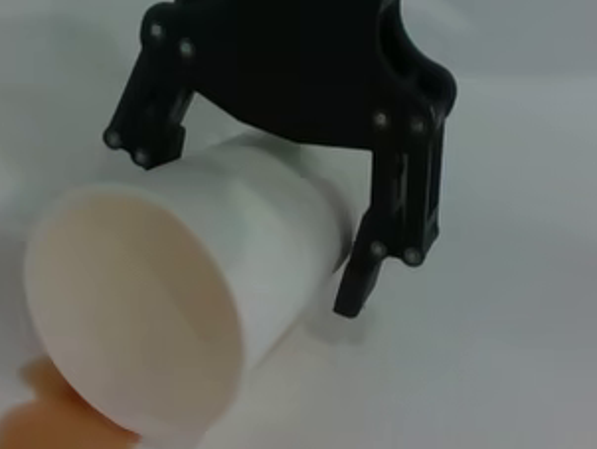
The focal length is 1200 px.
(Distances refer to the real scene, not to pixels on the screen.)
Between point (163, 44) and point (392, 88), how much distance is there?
68 mm

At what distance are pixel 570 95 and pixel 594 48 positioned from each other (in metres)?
0.05

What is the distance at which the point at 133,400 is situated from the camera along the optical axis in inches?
12.69

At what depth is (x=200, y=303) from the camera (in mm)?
299

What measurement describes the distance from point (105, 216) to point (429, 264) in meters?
0.14

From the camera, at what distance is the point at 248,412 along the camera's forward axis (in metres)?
0.35

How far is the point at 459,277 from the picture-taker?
16.07 inches

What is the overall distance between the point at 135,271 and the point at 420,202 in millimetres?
80

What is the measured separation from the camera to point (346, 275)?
1.161ft

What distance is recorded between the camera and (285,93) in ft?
1.04

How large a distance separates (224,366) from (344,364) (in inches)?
2.88

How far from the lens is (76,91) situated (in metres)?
0.45

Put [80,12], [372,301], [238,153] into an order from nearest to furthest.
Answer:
[238,153], [372,301], [80,12]

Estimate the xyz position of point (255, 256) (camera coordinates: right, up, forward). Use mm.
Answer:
(-11, -8, 305)

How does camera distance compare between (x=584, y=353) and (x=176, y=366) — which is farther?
(x=584, y=353)

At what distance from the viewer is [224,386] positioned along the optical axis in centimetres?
30.5

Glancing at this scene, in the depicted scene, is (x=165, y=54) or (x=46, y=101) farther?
(x=46, y=101)

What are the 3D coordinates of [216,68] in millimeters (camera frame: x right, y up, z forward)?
(-22, 43, 325)

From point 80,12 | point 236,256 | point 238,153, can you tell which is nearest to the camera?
point 236,256

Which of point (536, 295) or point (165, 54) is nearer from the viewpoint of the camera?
point (165, 54)

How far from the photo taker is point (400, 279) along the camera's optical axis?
1.318ft

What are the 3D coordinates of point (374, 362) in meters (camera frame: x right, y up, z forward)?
(0.023, -0.042, 0.371)

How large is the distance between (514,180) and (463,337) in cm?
9.2
